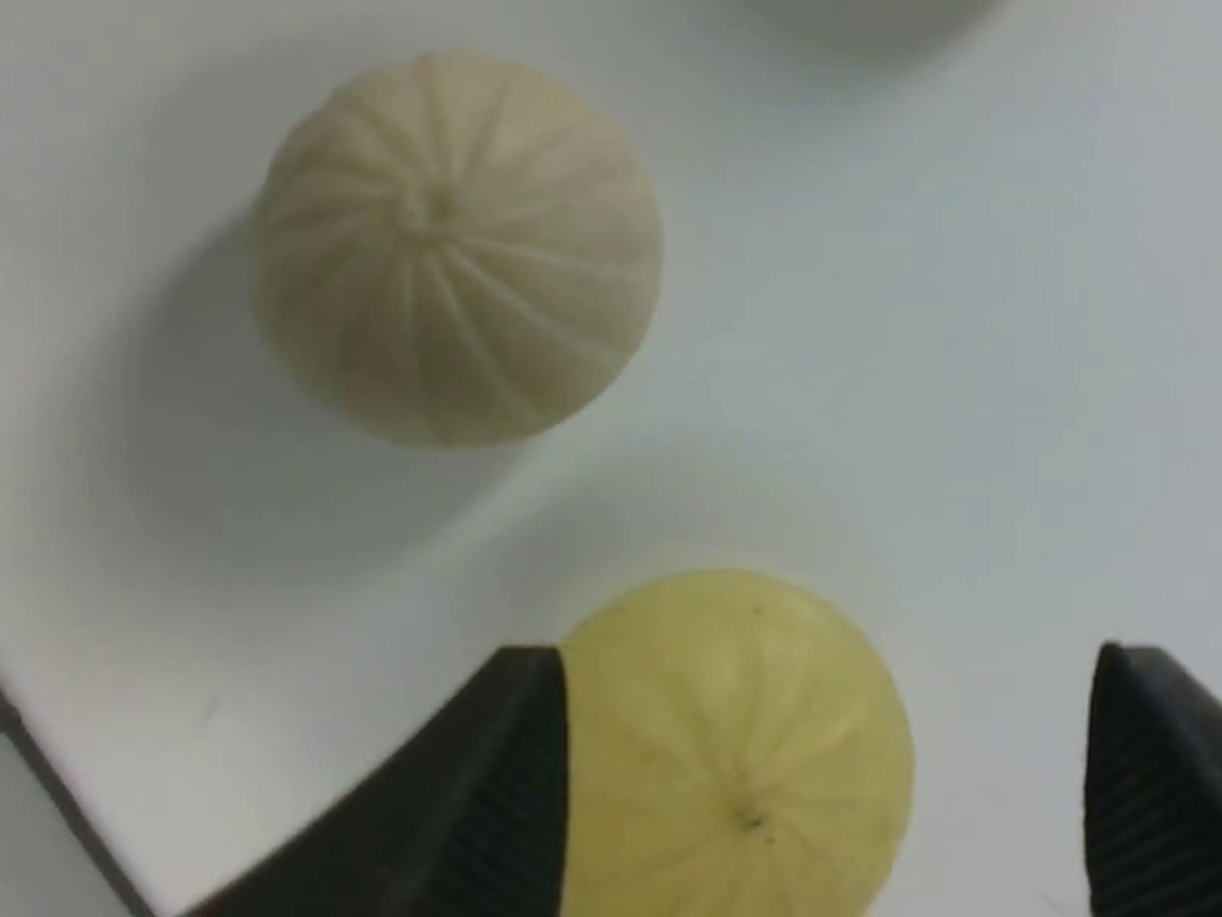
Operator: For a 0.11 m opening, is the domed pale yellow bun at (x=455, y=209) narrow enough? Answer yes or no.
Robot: yes
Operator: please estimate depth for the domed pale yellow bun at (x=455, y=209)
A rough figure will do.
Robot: 6 in or so.
